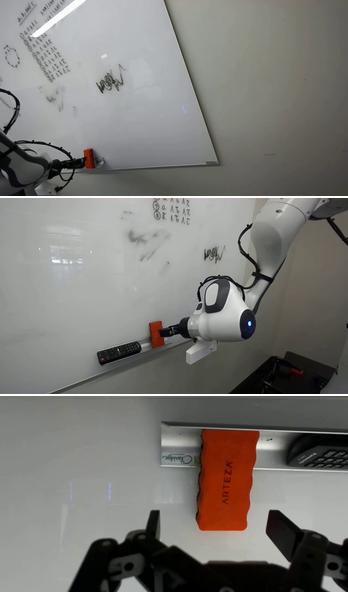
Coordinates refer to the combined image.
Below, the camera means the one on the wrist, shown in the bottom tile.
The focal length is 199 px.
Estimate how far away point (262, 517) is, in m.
0.280
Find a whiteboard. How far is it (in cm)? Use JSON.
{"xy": [81, 450], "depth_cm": 25.6}
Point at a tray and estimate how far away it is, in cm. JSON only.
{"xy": [179, 441], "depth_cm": 23.6}
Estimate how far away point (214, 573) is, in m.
0.078
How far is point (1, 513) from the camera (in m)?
0.258
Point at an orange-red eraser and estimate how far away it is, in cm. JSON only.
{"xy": [227, 480], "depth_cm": 20.5}
